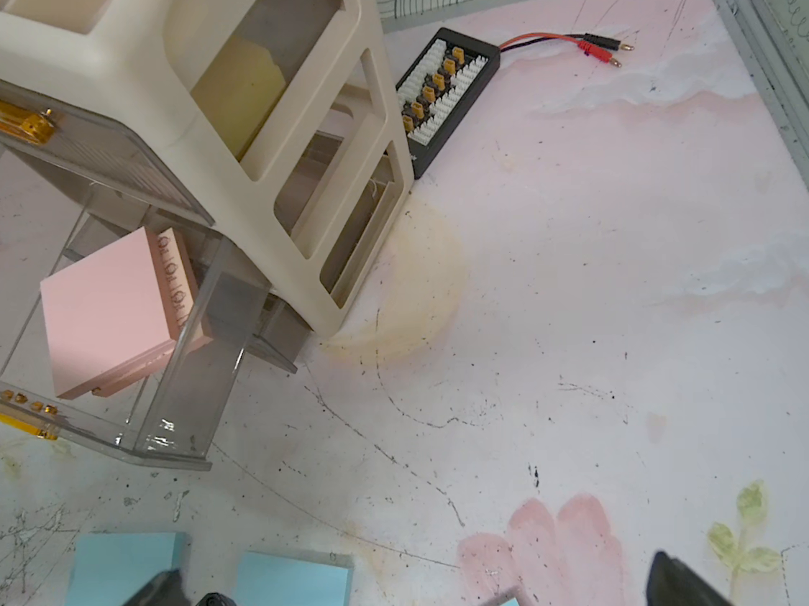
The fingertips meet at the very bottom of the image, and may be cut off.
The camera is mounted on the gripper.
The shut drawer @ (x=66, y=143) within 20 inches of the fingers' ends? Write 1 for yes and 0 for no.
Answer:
1
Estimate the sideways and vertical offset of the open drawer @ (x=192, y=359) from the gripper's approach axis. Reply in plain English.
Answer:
The sideways and vertical offset from the gripper's axis to the open drawer @ (x=192, y=359) is 11.3 centimeters to the left and 3.7 centimeters down.
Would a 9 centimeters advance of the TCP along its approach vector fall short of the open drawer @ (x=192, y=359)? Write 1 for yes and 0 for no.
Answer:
1
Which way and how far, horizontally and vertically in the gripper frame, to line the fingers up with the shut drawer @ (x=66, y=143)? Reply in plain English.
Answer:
In the gripper's frame, pointing the fingers straight at the shut drawer @ (x=66, y=143) calls for a shift of 17.0 centimeters to the left and 5.5 centimeters up.
